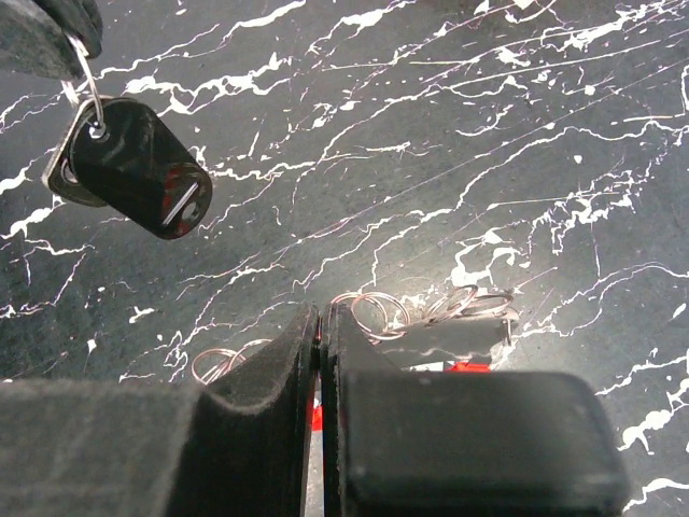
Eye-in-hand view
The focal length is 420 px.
Input: From the camera, how far is the point at column 169, row 187? A rough figure will do. Write numbers in words.
Output: one hundred five millimetres
Input: camera to the point at column 382, row 281 distance pls
A rough figure will do. Write numbers in words.
Output: two hundred forty-eight millimetres
Input: In this picture, how far from the camera is the point at column 378, row 265? A rough figure will do. Write numbers in words.
Output: two hundred fifty millimetres
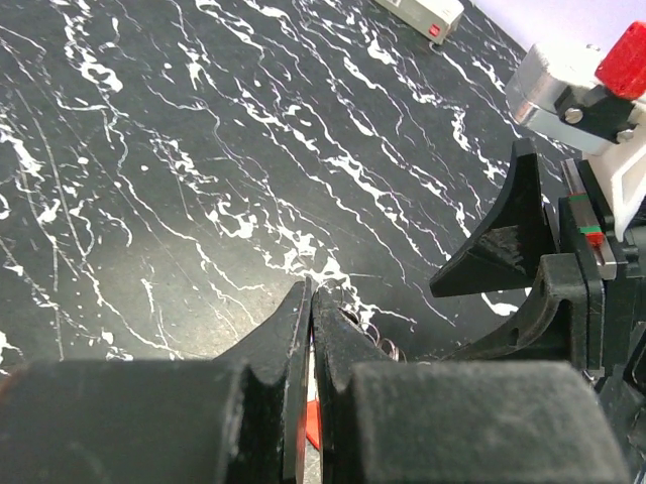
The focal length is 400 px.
Input: From the camera, how far is the point at column 491, row 283? A rough figure will do. Write numbers in words.
Output: two hundred seventy millimetres
Input: camera to the point at column 545, row 104 distance pls
A rough figure will do. Write numbers in words.
Output: one hundred forty-nine millimetres
Input: In this picture, how far from the camera is the point at column 432, row 113? A rough figure will do. Write numbers in words.
Output: four hundred seventy-one millimetres
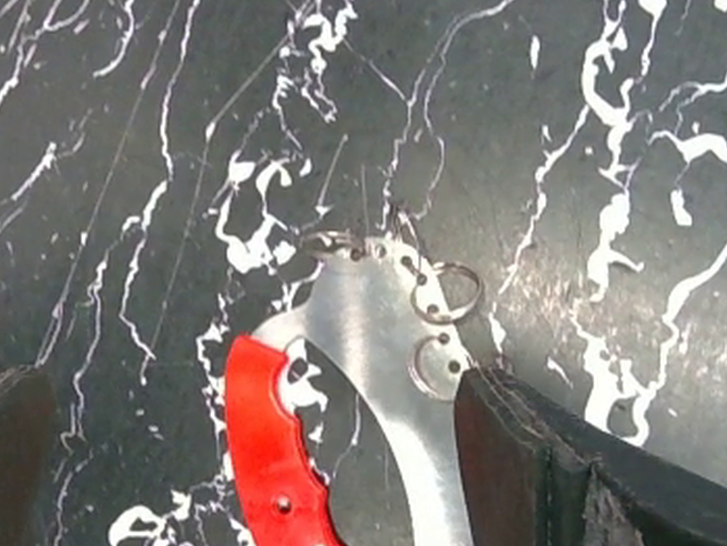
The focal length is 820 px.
Input: From the camera, how far is the point at column 153, row 336? A rough figure will do. Write numbers in words.
Output: two hundred ninety-three millimetres
Input: camera to the point at column 305, row 419 distance pls
A rough figure will do. Write numbers in words.
Output: two hundred eighty millimetres
Input: In this picture, how far from the camera is the point at column 690, row 163? A rough figure will do. Write numbers in words.
Output: two hundred sixty-five millimetres
